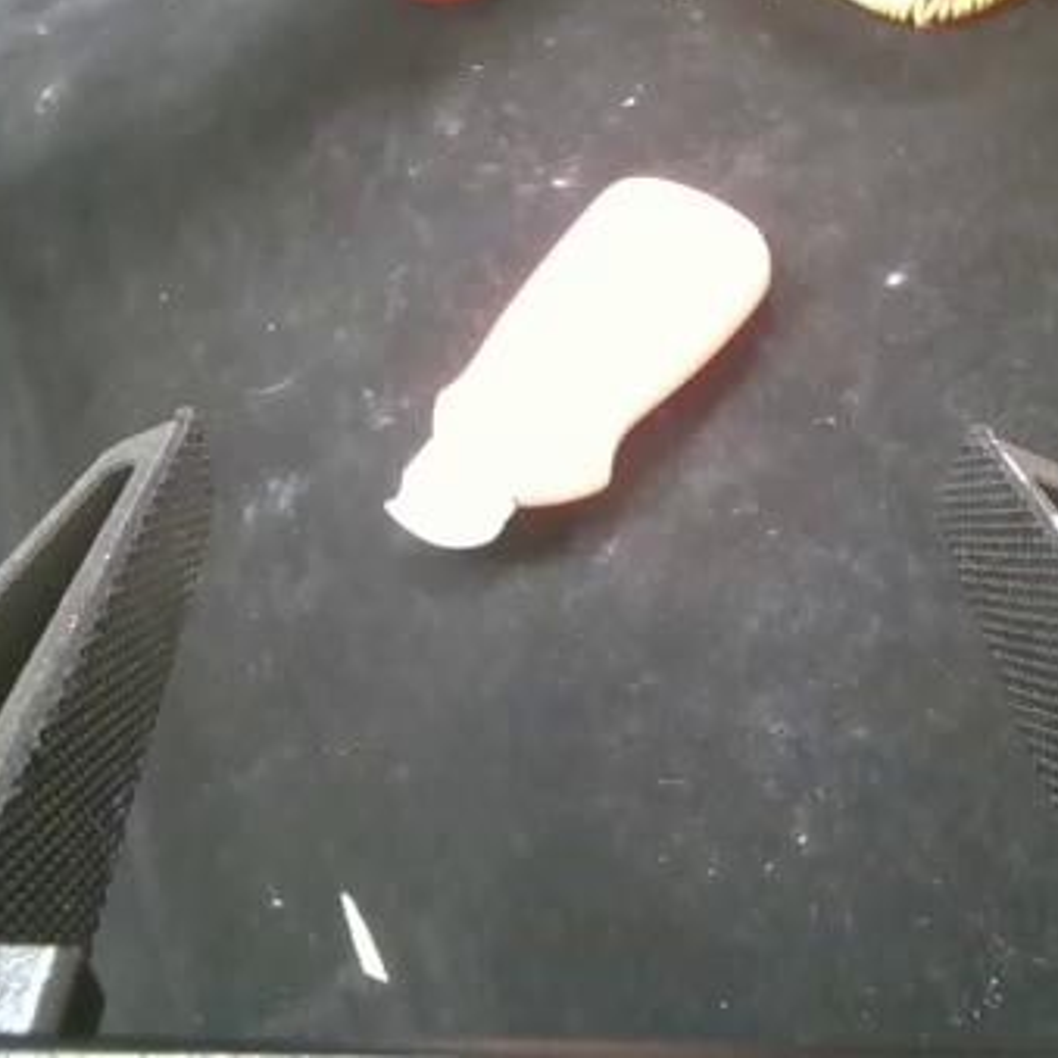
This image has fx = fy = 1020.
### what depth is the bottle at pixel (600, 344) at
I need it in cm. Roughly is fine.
26 cm

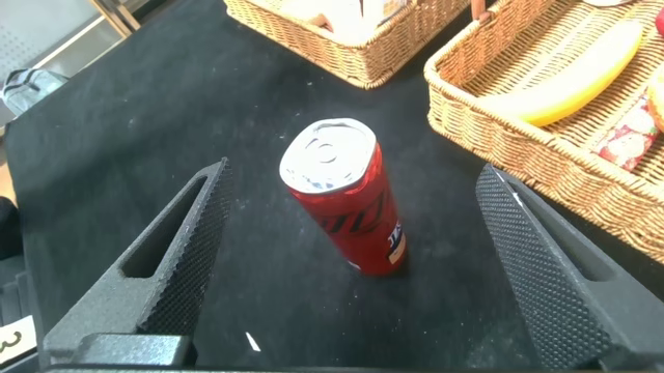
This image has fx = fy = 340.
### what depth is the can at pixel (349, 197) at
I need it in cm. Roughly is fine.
19 cm

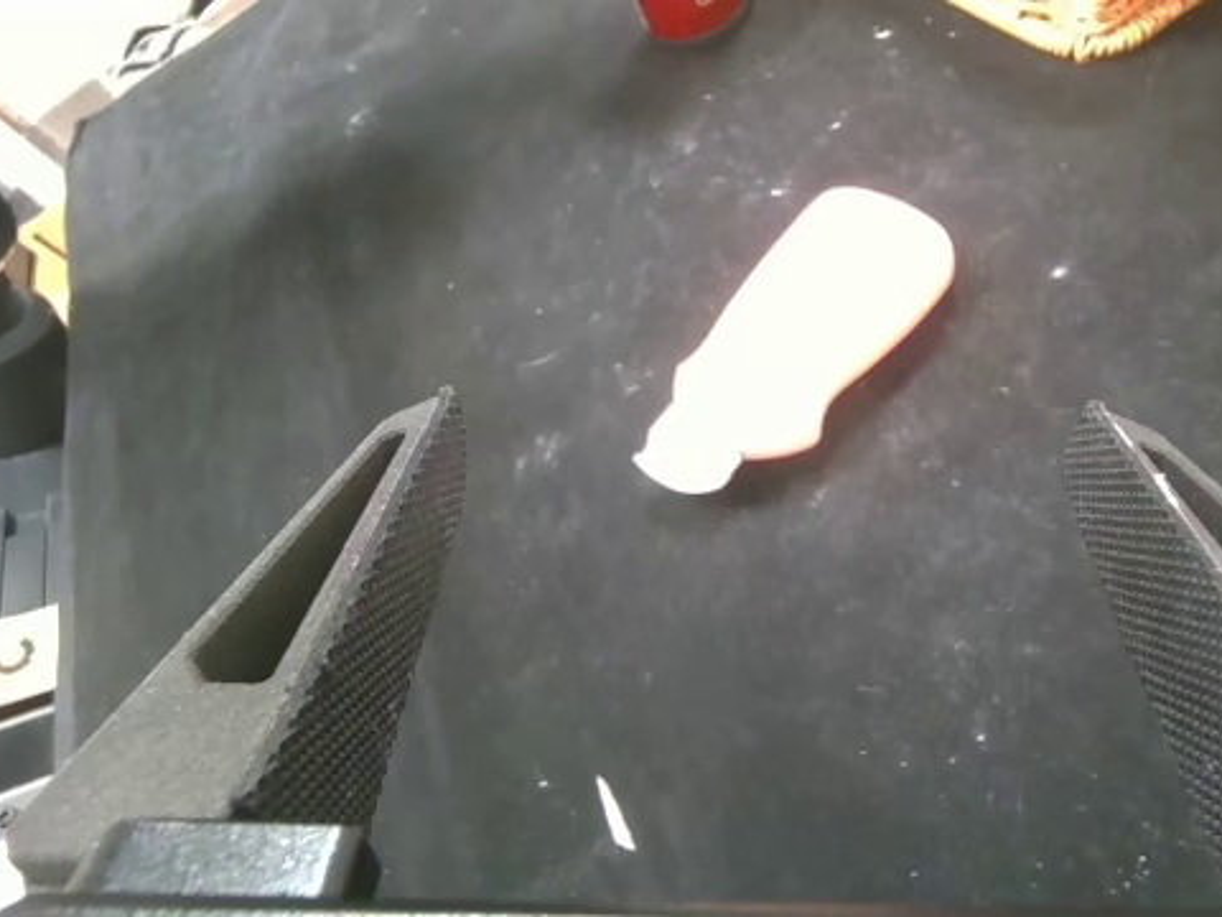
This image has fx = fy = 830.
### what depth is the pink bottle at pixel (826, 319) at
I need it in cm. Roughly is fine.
26 cm

